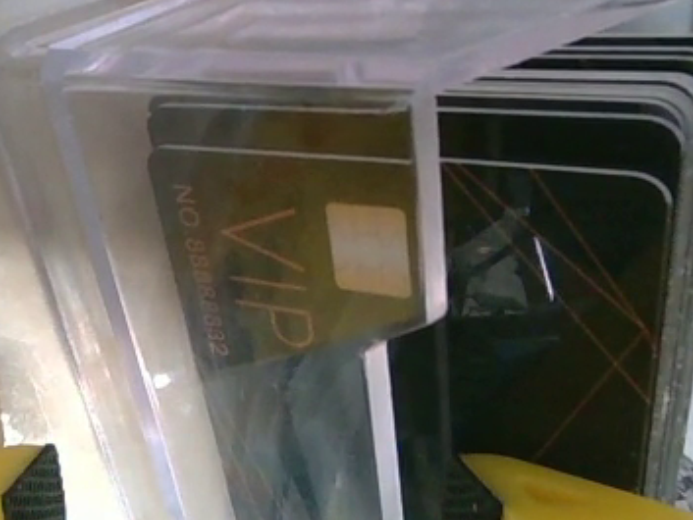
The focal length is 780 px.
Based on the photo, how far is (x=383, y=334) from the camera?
76 millimetres

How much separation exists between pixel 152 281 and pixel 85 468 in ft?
0.099

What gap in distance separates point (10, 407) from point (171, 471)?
0.027 m

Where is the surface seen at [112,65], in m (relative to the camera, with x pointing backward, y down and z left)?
(-0.081, -0.021, 0.026)

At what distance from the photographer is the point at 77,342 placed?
0.098m

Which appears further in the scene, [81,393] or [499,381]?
[81,393]

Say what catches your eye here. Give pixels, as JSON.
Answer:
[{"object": "clear box", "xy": [224, 61]}]

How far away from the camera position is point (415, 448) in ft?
0.282

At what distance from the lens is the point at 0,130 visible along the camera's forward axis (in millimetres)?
81

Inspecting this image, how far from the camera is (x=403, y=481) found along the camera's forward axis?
8.9cm

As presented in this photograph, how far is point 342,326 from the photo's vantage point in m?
0.077

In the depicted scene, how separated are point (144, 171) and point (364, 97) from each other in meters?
0.035

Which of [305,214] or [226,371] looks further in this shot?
[226,371]

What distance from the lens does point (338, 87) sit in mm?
66

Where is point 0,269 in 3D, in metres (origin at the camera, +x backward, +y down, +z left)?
(-0.087, 0.001, 0.041)

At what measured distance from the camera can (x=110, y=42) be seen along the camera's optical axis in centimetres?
8.5
